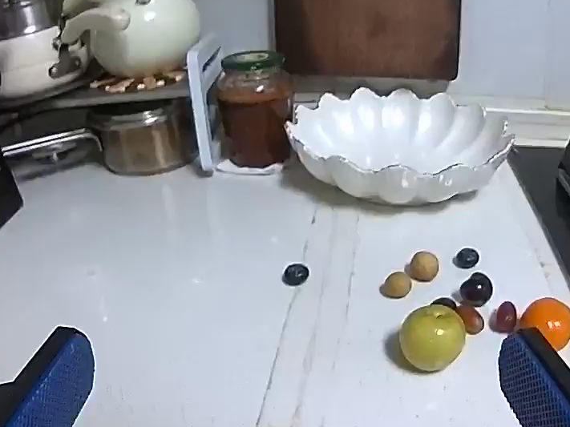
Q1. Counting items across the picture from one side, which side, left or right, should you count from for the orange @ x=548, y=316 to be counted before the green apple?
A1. right

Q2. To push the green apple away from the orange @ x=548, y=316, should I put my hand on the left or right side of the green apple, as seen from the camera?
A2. right

